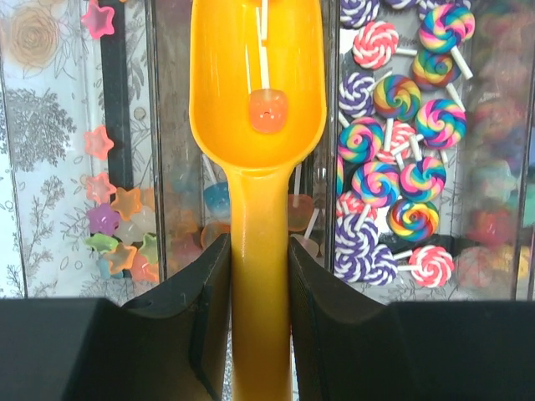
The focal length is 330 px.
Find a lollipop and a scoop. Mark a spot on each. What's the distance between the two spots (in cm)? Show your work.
Lollipop: pixel (413, 221), depth ≈ 18.9 cm
Scoop: pixel (257, 160), depth ≈ 13.4 cm
Difference across the image ≈ 9.4 cm
Depth difference = 18.9 − 13.4 = 5.5 cm
Total distance = √(difference across the image² + depth difference²) = √(9.4² + 5.5²) = 10.9 cm
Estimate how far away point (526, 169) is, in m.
0.171
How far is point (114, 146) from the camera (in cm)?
21.4
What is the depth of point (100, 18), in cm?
20.4
